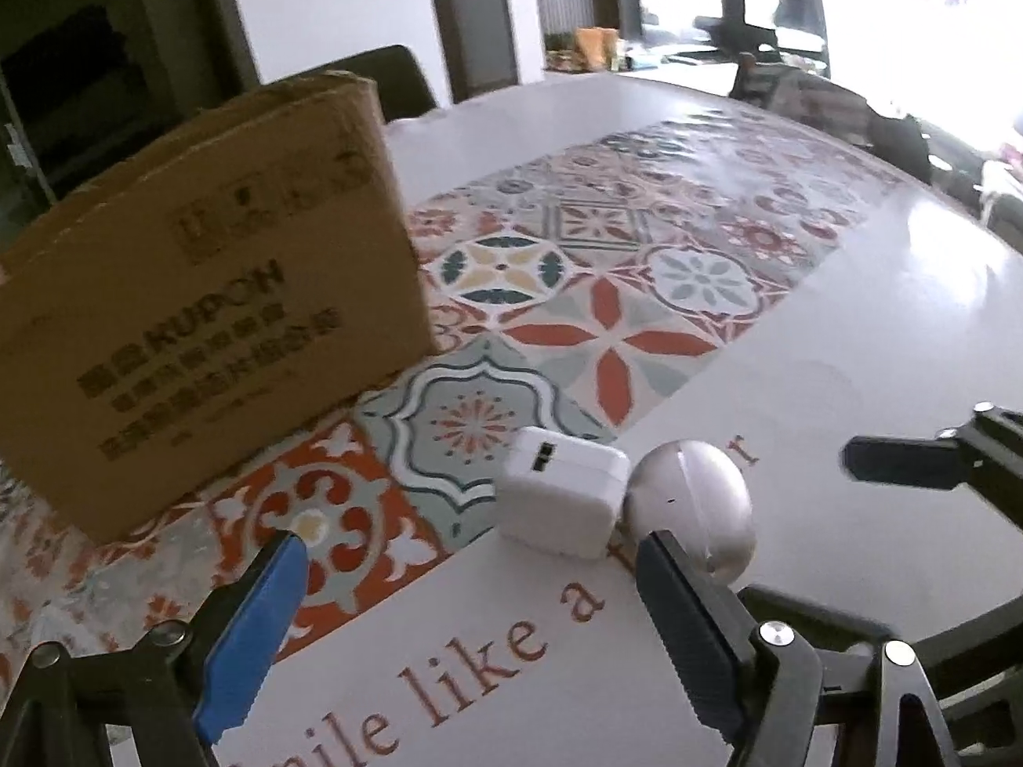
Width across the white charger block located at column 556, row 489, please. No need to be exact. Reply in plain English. Around 0.04 m across.
